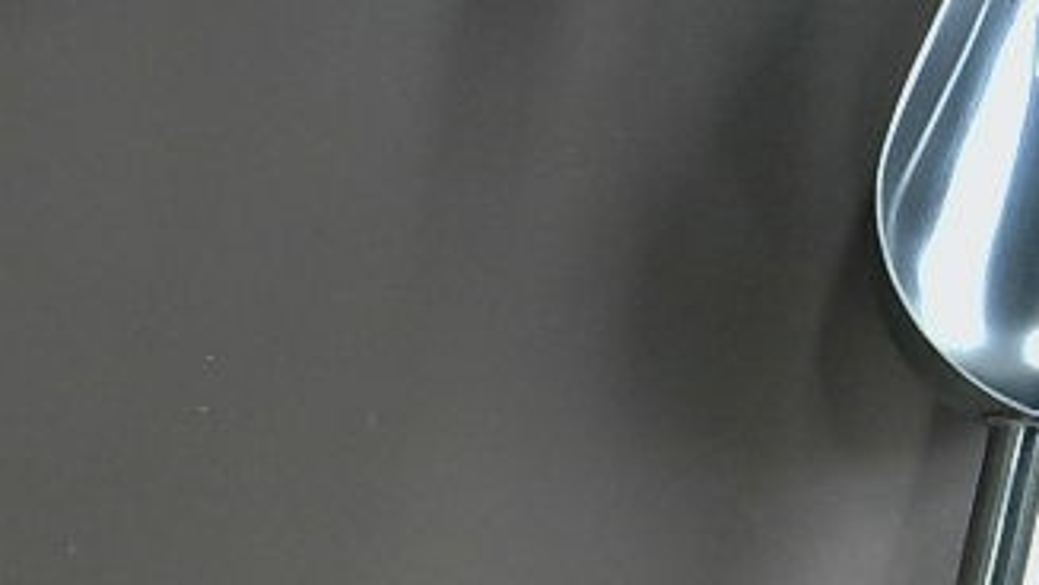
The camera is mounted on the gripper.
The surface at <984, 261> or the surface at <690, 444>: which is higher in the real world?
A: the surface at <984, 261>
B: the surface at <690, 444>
A
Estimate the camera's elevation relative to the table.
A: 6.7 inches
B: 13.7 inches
B
